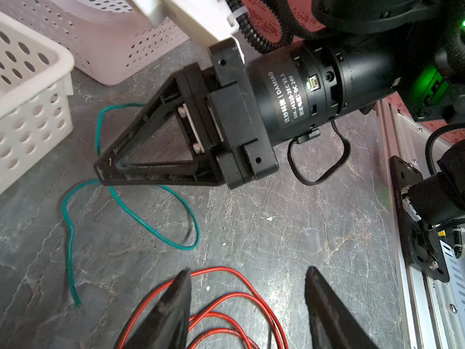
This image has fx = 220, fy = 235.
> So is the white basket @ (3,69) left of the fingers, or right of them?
left
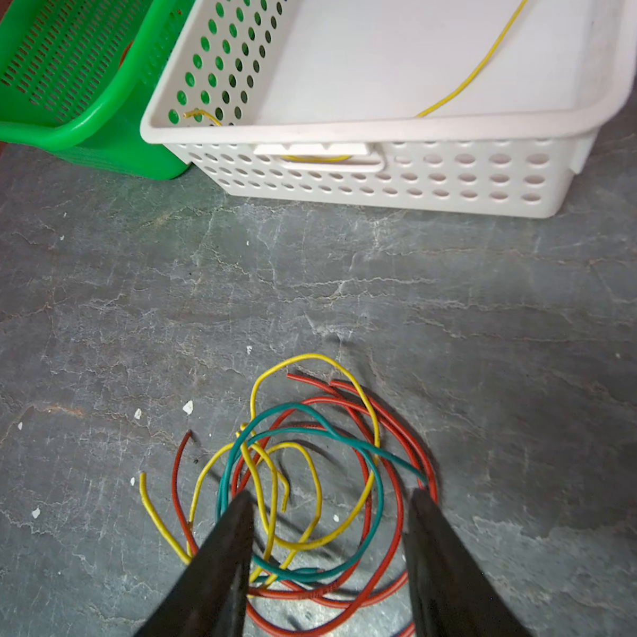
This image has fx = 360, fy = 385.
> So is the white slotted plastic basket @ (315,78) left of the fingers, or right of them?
left
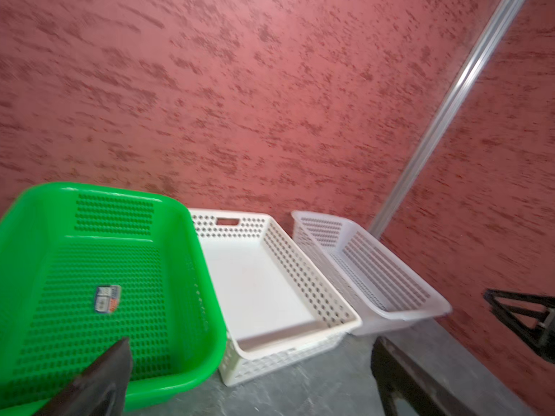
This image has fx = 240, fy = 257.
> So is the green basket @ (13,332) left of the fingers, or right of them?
left
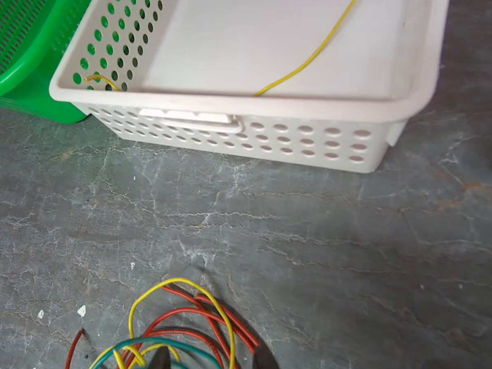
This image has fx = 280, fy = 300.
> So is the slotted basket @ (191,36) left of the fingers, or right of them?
left
